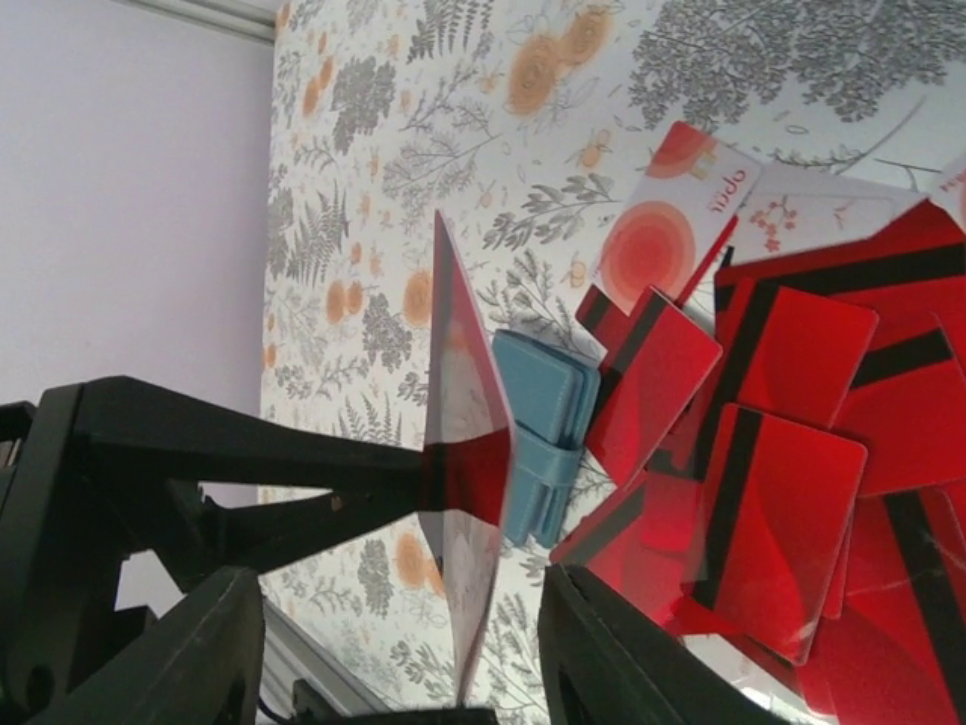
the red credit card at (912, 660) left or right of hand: right
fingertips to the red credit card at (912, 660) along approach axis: 8.2cm
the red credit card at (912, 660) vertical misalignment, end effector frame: 10.5cm down
